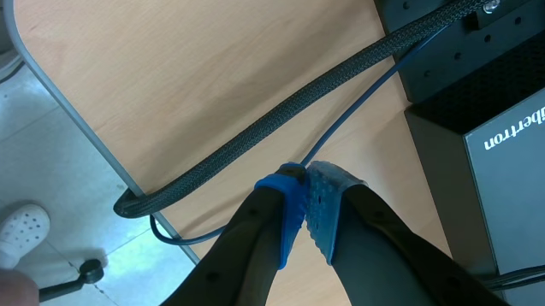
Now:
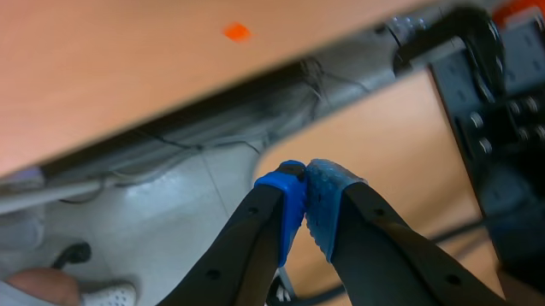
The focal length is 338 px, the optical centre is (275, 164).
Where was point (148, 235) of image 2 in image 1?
[30, 147]
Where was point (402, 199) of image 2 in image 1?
[272, 30]
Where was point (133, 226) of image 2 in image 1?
[5, 140]
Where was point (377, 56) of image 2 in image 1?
out of view
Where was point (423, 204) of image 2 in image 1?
[304, 35]
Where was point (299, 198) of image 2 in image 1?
on the gripper
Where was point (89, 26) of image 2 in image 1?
out of view
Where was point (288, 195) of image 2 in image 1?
on the gripper
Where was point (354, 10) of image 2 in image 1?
out of view
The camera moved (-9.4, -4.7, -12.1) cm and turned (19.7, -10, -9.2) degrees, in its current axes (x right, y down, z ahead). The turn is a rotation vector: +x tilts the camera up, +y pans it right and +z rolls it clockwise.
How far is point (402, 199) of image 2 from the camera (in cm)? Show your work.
Match in image 1: (272, 30)
Lens distortion: small
With the camera's turn undone = (272, 30) rotated by (-19.7, 10, 9.2) degrees = (341, 157)
Parallax in x = 341 - 402 = -61 px
Pixels from centre = 341 - 275 = 66 px
Depth = (focal length * move right - pixels from centre * move ahead) / parallax = (338 * (-9.4) - 66 * (-12.1)) / (-61) = (-3177.2 - (-798.6)) / (-61) = -2378.6 / (-61) = 39.0 cm
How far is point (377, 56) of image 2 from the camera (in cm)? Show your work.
Match in image 1: out of view, so can't triangulate
Depth: about 96.9 cm
